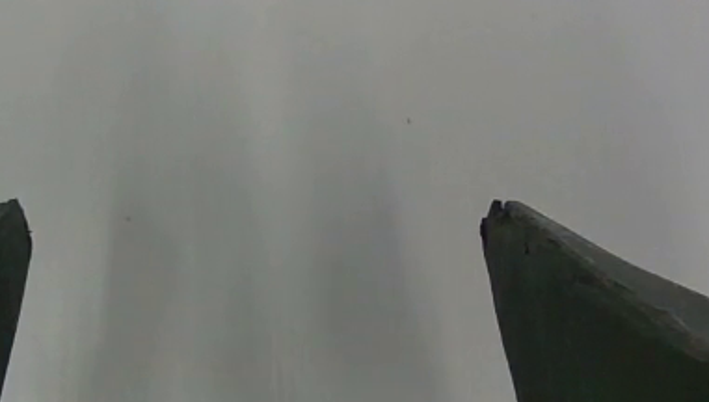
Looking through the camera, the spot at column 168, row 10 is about 20.8 centimetres away.
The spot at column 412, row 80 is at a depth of 22.2 centimetres.
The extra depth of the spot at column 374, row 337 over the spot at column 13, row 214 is 7.1 centimetres.
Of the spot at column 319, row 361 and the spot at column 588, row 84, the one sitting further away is the spot at column 588, row 84.
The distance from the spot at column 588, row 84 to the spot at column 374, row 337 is 9.5 centimetres.
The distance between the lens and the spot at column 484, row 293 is 21.7 centimetres.
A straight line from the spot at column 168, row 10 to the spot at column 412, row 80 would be 6.9 centimetres long.
